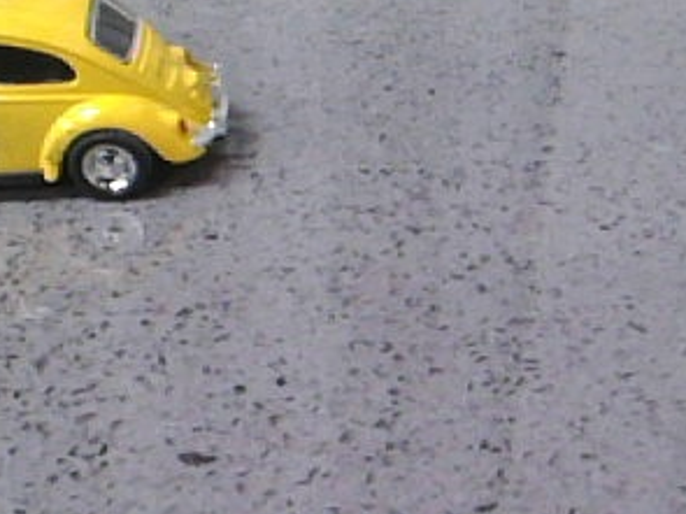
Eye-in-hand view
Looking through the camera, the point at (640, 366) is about 21 cm away.
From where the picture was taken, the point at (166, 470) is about 19 cm away.
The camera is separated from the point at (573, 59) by 32 cm.
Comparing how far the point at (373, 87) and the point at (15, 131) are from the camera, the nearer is the point at (15, 131).
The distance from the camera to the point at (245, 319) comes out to 22 cm.
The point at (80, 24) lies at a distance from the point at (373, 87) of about 8 cm.
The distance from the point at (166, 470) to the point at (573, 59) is 18 cm.
